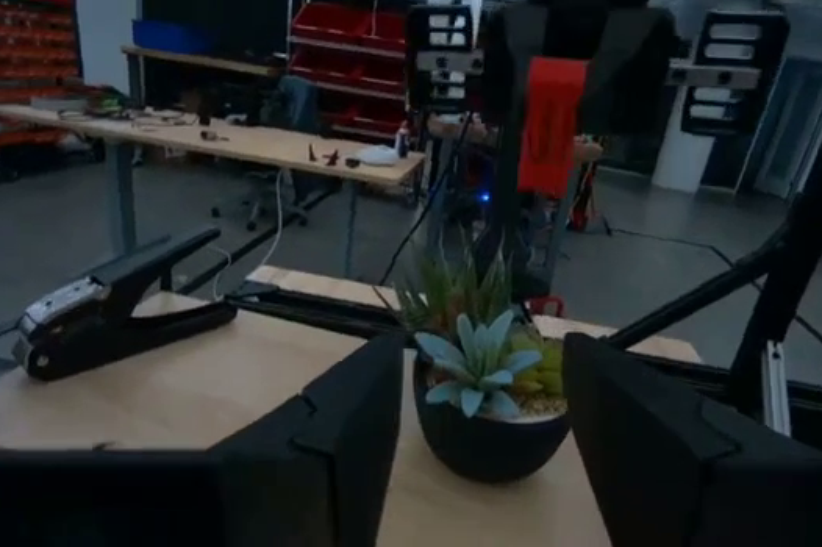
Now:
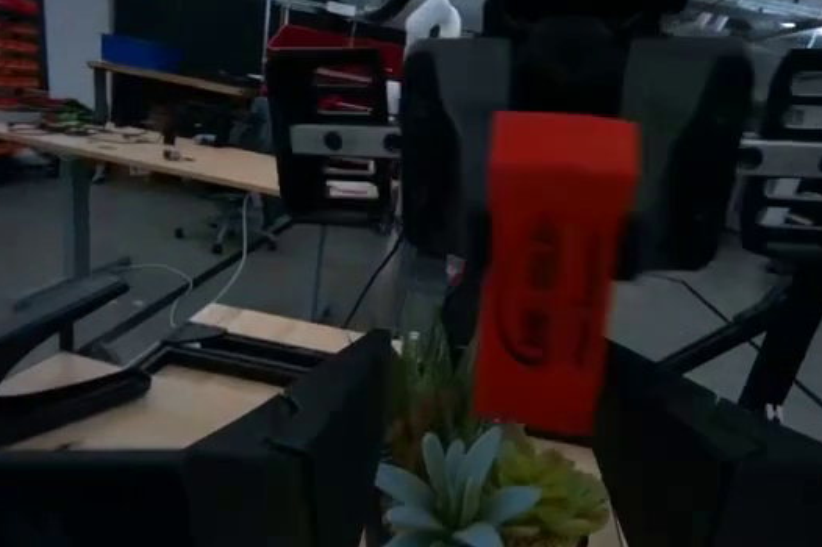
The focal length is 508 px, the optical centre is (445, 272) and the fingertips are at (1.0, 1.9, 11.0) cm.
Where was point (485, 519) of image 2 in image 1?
[504, 368]
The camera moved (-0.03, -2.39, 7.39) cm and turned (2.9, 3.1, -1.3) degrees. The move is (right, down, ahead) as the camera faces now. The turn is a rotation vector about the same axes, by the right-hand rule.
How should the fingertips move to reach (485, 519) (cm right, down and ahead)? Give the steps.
In image 1: (504, 368)
Lens distortion: small
With the camera's turn undone = (504, 368) rotated by (-2.9, -3.1, 1.3) degrees = (474, 395)
Shift in y = 395 - 519 = -124 px
Pixels from centre = 395 - 272 = 123 px
Depth = (focal length · move down - pixels from centre · move ahead) / shift = (508 · (-2.39) - 123 · 7.39) / (-124) = (-1214.12 - 908.97) / (-124) = -2123.09 / (-124) = 17.1 cm
Right of the camera = (x - centre x) · depth / focal length = (485 - 445) · 17.1 / 508 = 1.3 cm
Down from the camera = (y - centre y) · depth / focal length = (519 - 272) · 17.1 / 508 = 8.3 cm
From the fingertips = (right, down, depth) - fingertips = (1.3, 8.3, 17.1) - (1.0, 1.9, 11.0) = (0.3, 6.4, 6.1) cm
Is that point where the fingertips would close? no
